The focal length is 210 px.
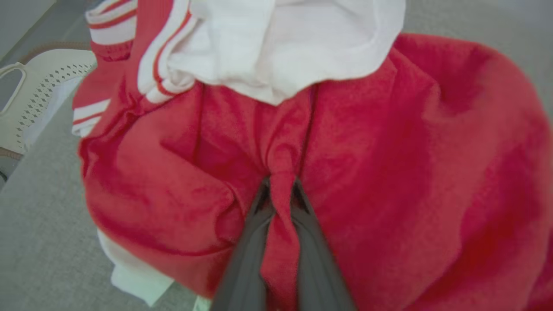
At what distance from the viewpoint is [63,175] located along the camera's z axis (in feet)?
0.370

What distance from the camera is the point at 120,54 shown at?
112mm

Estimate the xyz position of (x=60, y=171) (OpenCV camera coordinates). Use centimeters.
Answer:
(-12.1, 0.4, 11.3)

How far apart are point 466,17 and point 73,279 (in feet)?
0.898

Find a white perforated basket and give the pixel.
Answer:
(34, 95)

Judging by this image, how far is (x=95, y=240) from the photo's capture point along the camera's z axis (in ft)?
0.331

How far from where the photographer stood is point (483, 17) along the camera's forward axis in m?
0.135

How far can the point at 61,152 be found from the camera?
11.7 cm

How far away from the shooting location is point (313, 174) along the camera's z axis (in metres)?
0.092

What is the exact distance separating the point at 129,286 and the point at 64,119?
0.115 m

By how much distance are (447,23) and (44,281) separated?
0.270 meters

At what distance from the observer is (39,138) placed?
123 mm

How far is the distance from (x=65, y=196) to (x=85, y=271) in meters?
0.042

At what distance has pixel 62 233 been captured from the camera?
0.103m

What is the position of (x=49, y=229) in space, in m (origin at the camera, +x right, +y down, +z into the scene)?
(-0.118, 0.034, 0.104)
